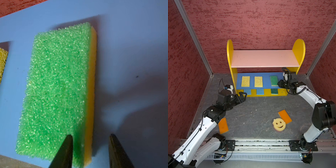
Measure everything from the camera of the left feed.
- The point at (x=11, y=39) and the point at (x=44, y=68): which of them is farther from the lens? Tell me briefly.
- The point at (x=11, y=39), I'd say.
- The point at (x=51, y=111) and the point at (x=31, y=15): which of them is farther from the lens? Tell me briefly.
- The point at (x=31, y=15), I'd say.
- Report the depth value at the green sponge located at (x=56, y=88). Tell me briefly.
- Maybe 11.8 cm.
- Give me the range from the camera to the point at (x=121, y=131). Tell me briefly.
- Close to 10.5 cm.
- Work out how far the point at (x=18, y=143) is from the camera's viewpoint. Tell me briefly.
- Maybe 12.5 cm.
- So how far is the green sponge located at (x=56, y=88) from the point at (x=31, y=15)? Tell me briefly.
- 13.4 cm
